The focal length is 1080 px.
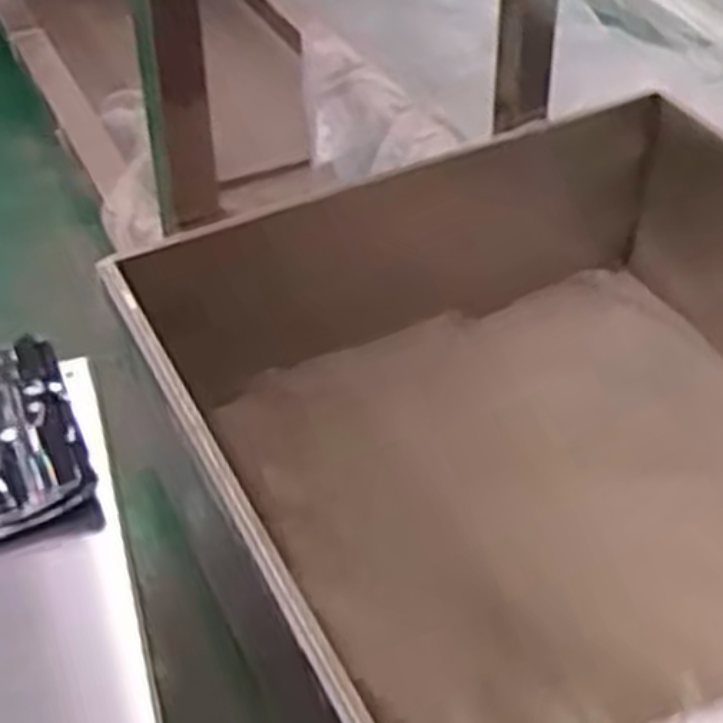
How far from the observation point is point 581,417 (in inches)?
51.25

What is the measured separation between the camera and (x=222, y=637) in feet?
3.91

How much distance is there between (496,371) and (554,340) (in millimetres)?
94

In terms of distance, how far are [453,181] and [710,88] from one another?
36.86 inches

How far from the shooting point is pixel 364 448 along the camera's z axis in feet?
4.24

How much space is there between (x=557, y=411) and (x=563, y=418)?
0.44 inches

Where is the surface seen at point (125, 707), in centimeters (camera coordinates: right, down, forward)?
(-15.7, 22.9, 79.1)

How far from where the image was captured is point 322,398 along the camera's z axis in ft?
4.34

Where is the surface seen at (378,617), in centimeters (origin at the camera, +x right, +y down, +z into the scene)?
(2.2, 27.1, 122.6)

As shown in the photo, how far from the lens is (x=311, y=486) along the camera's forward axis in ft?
4.16

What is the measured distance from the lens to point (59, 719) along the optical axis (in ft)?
2.53

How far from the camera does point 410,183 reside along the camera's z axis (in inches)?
46.91

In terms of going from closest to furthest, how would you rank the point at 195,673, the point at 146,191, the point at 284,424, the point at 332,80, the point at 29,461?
the point at 29,461
the point at 195,673
the point at 284,424
the point at 146,191
the point at 332,80

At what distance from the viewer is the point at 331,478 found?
4.178ft

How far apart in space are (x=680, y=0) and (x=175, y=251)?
1.91m

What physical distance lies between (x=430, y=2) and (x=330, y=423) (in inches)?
46.60

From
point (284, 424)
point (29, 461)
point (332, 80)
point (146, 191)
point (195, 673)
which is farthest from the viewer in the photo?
point (332, 80)

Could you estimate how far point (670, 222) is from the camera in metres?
1.43

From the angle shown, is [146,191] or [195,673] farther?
[146,191]

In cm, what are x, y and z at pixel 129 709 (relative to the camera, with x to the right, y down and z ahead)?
(-15.4, 23.0, 79.2)

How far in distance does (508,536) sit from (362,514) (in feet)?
0.55

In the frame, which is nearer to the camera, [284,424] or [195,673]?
[195,673]

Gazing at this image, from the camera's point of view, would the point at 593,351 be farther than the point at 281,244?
Yes
